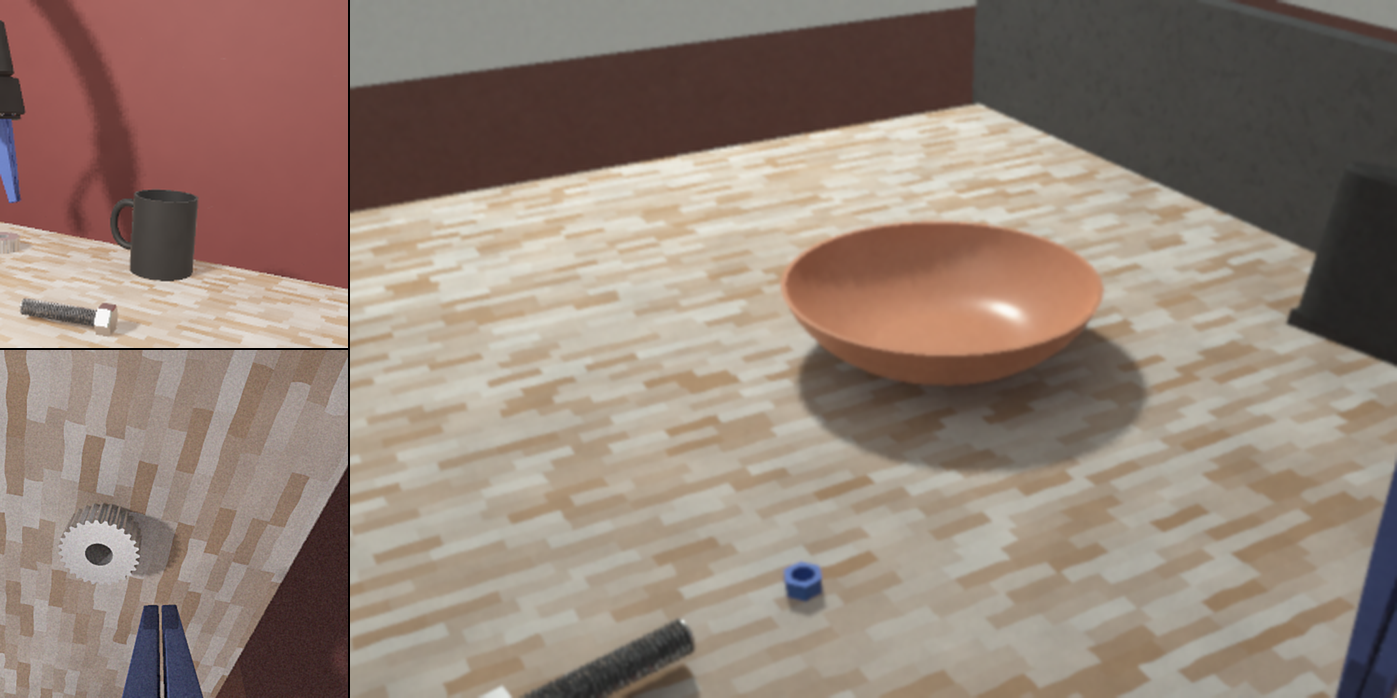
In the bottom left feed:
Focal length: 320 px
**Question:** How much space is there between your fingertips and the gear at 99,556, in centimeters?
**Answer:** 5.9 cm

